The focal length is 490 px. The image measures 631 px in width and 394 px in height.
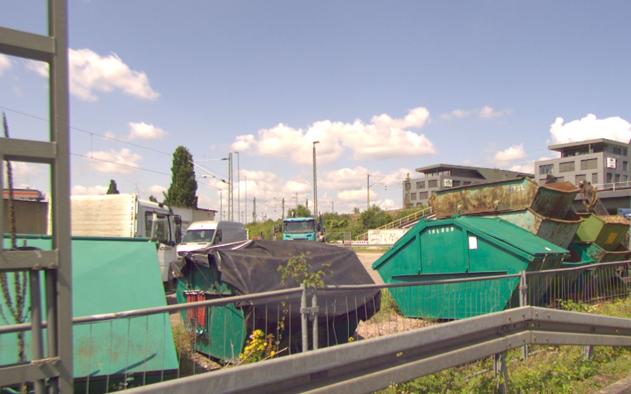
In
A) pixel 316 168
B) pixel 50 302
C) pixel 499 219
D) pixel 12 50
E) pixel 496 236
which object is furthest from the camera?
pixel 316 168

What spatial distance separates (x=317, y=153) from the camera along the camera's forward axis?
1752 inches

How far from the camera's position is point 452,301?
8.94m

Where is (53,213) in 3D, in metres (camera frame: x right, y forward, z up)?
(-5.87, 11.01, -0.38)

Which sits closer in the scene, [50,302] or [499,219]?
[50,302]

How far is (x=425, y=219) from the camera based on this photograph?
31.2 ft

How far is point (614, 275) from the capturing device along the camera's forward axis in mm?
13660

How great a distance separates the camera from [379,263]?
33.5 feet

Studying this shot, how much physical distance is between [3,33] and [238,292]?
4.05 m

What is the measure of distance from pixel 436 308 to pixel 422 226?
5.09ft

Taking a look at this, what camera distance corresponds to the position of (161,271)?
4113mm

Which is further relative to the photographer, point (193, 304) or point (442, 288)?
point (442, 288)

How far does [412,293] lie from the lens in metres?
9.59

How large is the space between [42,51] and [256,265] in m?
3.95

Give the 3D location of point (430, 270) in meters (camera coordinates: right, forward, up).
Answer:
(2.25, 9.34, -1.39)

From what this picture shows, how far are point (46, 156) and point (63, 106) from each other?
8.1 inches

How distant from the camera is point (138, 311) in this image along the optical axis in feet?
33.4

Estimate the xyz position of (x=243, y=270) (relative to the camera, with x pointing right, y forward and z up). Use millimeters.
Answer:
(-800, 5417, -799)

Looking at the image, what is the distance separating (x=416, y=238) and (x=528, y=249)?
2239 mm

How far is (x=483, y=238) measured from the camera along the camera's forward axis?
8601mm

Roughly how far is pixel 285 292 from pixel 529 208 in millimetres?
6942

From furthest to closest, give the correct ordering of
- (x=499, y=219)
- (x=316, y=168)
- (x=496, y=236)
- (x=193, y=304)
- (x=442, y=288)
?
(x=316, y=168) → (x=499, y=219) → (x=442, y=288) → (x=496, y=236) → (x=193, y=304)

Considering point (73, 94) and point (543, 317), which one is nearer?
point (73, 94)
